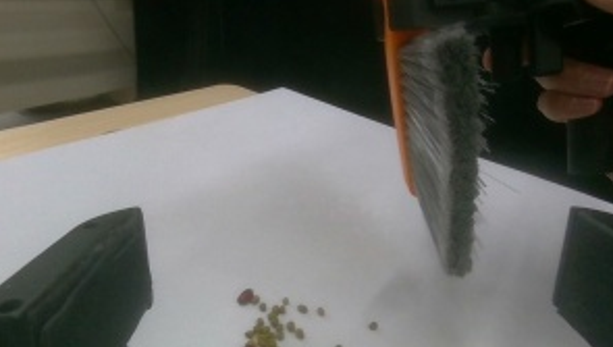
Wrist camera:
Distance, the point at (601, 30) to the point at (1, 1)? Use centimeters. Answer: 150.4 centimeters
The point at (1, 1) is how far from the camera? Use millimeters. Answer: 1268 millimeters
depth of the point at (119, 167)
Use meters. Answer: 0.381 meters
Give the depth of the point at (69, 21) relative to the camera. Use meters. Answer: 1.431 meters
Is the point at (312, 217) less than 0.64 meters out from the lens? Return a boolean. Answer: true
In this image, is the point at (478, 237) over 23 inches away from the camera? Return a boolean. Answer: false
